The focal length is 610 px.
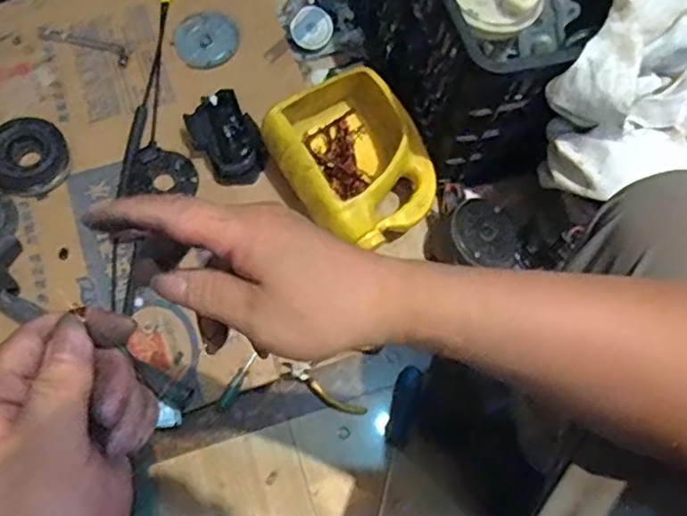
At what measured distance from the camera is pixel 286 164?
772 mm

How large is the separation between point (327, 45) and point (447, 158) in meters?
0.30

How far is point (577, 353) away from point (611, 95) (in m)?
0.45

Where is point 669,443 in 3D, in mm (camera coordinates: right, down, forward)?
(159, 90, 298)

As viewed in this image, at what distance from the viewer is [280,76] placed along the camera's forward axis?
0.93m

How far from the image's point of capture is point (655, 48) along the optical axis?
68.1cm

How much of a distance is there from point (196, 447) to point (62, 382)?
52.0 centimetres

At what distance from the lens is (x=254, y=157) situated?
2.685 ft

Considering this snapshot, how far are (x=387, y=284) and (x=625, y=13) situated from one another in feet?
1.99

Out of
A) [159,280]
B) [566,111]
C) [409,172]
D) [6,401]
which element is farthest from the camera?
[409,172]

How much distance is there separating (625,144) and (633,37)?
11.6 centimetres

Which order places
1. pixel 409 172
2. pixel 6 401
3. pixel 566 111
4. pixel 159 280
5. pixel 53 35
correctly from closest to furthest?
pixel 6 401, pixel 159 280, pixel 566 111, pixel 409 172, pixel 53 35

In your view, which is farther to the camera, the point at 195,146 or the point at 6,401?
the point at 195,146

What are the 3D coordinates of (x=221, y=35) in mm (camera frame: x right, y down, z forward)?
(-190, -348, 956)

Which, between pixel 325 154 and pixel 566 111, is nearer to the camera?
pixel 566 111

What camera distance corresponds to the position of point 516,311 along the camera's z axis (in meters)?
0.29

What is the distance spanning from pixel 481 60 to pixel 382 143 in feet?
0.92

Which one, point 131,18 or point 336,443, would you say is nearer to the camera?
point 336,443

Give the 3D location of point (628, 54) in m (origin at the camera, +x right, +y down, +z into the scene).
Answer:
(0.311, -0.222, 0.667)

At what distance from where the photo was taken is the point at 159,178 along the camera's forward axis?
0.84m

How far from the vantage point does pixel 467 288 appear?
29.0 centimetres

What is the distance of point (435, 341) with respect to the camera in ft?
0.94

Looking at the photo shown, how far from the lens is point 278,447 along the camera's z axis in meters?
0.74
